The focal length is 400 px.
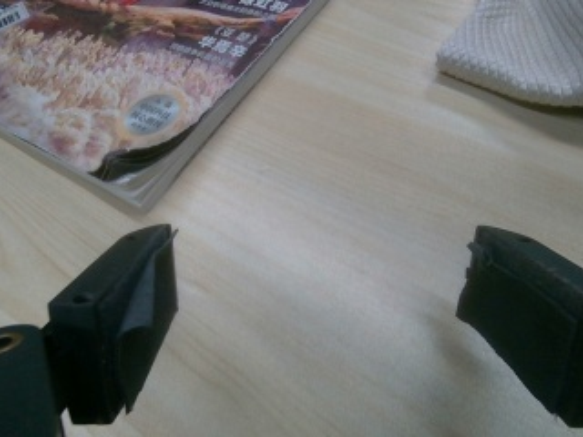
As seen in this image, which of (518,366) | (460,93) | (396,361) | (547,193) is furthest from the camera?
(460,93)

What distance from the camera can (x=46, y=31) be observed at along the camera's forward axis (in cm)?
20.2

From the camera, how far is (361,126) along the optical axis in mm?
155

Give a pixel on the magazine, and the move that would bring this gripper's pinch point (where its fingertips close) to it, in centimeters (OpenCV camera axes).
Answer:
(124,82), offset (-8.0, -6.7, 6.1)

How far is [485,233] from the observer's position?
86 mm

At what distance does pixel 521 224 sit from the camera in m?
0.130

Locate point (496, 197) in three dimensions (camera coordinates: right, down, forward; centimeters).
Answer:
(6.9, -0.7, 13.5)

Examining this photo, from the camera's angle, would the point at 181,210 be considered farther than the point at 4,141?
No

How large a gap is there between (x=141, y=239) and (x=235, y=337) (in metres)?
0.052

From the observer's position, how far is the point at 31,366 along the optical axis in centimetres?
5.3

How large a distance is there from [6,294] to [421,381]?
5.51 inches

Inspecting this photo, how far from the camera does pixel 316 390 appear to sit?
0.364ft

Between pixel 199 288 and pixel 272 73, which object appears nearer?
pixel 199 288

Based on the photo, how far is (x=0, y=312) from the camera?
0.436 ft

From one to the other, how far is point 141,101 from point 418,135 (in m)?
0.114

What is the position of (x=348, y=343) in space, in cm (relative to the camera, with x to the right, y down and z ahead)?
(1.7, 3.6, 11.6)

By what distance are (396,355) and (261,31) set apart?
0.146 metres

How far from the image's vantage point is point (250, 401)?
11.1 cm
